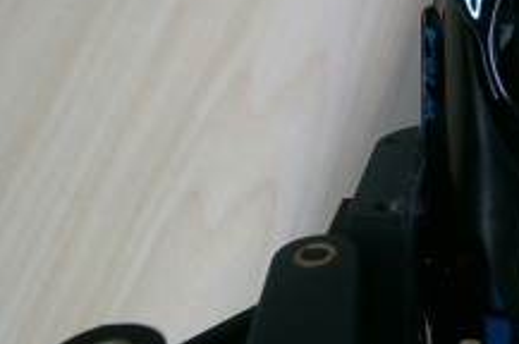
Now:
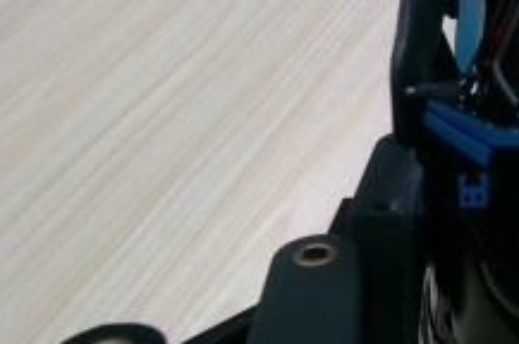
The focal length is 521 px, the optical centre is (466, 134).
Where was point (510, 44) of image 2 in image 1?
moved
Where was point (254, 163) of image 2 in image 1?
out of view
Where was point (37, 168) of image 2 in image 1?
out of view
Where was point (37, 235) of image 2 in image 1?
out of view
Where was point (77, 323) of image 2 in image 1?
[19, 223]
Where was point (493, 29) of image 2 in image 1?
moved
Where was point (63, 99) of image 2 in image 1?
out of view
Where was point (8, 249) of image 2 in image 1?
out of view
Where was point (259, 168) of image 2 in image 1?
[197, 4]
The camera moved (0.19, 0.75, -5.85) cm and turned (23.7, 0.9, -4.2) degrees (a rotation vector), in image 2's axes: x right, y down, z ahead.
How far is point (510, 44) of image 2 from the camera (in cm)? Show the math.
Same point in image 1: it moved, so can't triangulate
Estimated depth ≈ 7.8 cm
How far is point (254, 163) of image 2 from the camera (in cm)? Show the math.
Same point in image 1: out of view, so can't triangulate
Estimated depth ≈ 23.0 cm
